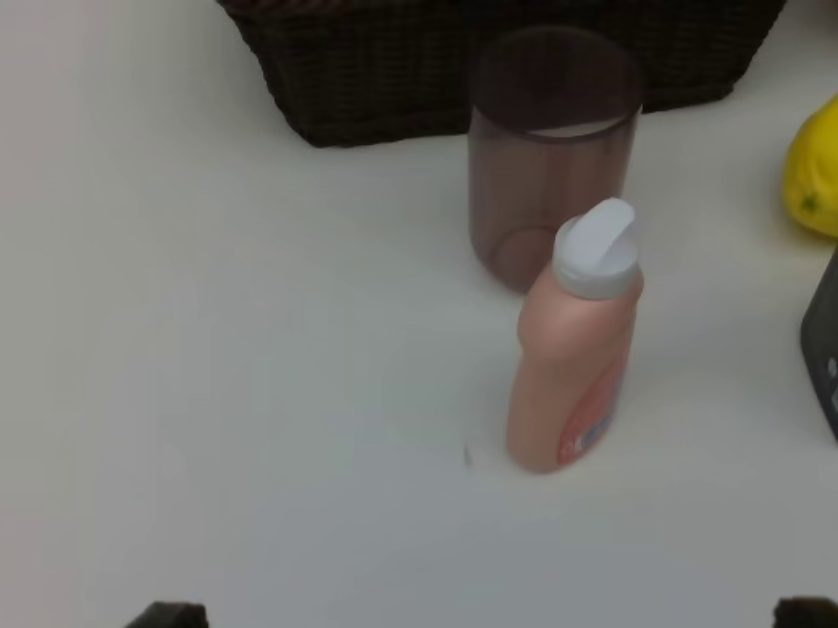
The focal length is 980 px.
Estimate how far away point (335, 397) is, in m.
0.37
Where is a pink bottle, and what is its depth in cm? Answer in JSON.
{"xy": [577, 318], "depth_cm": 29.9}
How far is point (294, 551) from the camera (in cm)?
33.5
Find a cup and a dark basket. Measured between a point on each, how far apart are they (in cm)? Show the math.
Cup: pixel (556, 89), depth ≈ 34.4 cm
Dark basket: pixel (357, 71), depth ≈ 41.3 cm
Difference in the image plane ≈ 8.1 cm
Depth difference = 41.3 - 34.4 = 6.9 cm
Total distance = √(difference in the image plane² + depth difference²) = √(8.1² + 6.9²) = 10.6 cm
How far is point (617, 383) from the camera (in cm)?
34.3
